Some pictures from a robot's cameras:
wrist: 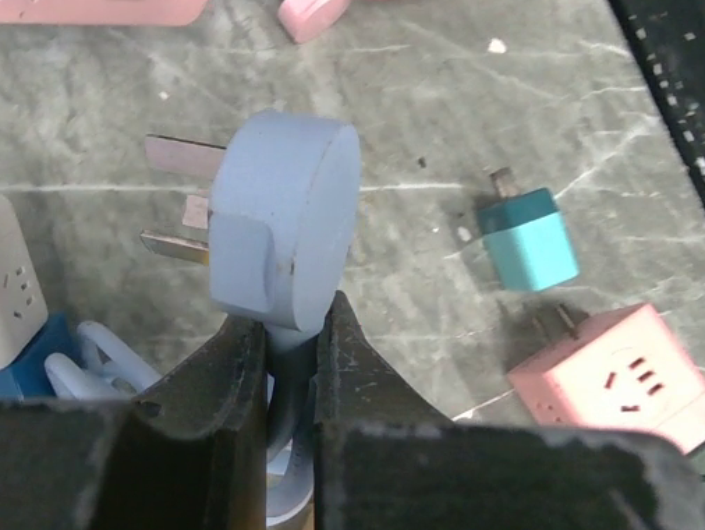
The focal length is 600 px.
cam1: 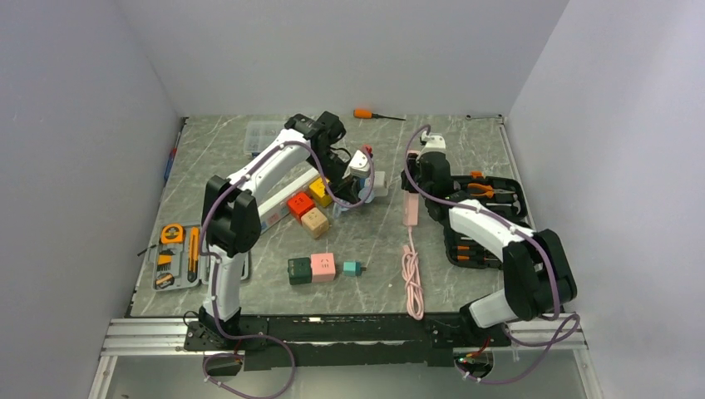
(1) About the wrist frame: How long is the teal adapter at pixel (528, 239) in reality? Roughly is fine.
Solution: roughly 6 cm
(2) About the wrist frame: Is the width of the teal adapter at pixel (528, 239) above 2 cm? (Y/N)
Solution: Y
